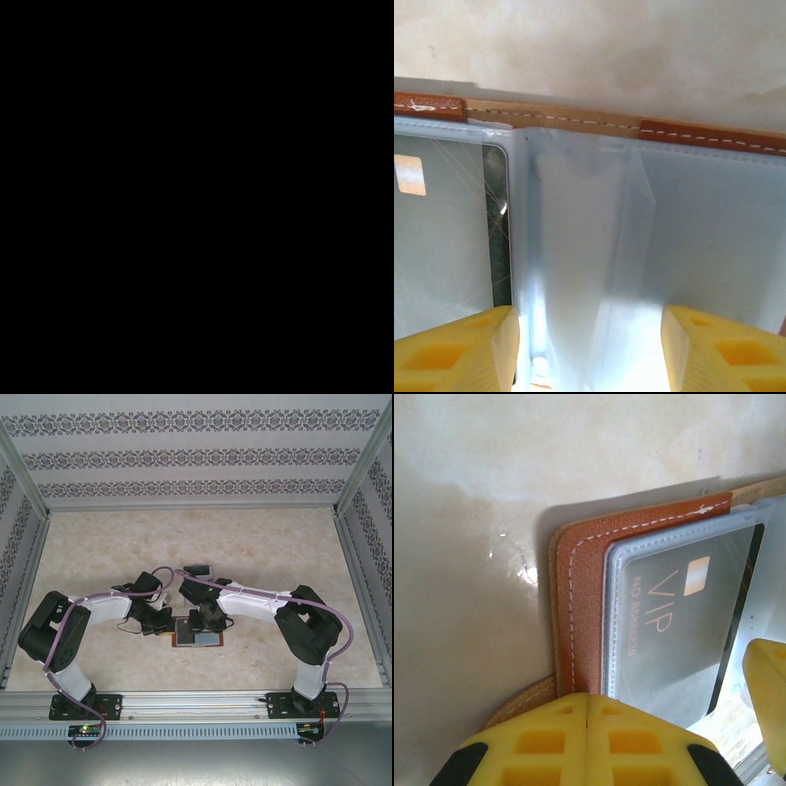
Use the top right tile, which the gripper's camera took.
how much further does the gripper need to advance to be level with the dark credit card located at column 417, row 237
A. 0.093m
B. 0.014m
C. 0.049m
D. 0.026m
B. 0.014m
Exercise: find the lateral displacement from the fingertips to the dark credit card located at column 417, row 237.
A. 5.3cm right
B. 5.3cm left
B. 5.3cm left
